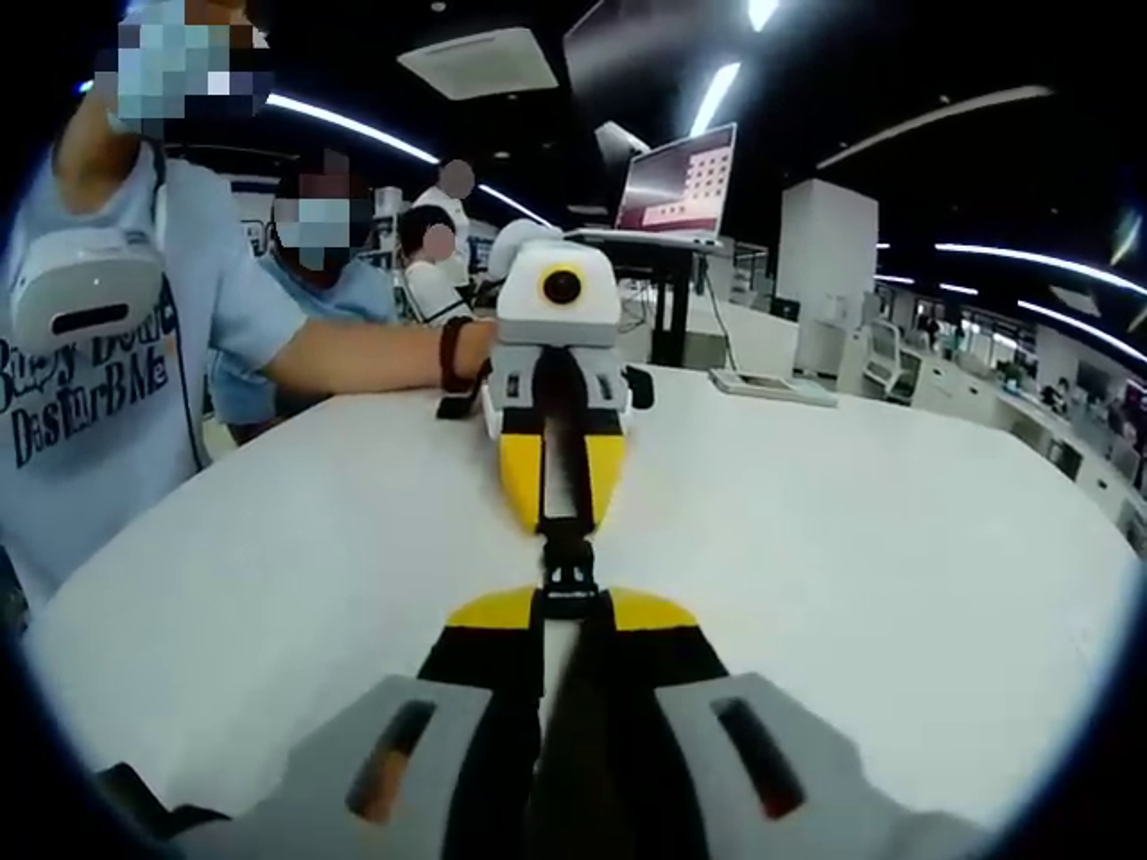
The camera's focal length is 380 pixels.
gripper aperture needed for the small black plastic buckle at pixel <567, 556>?
=> 1.8 cm
Find the distance between the small black plastic buckle at pixel <567, 556> and the camera.
[A] 27.3 cm
[B] 104.3 cm
[C] 14.0 cm
[D] 53.4 cm
=> C
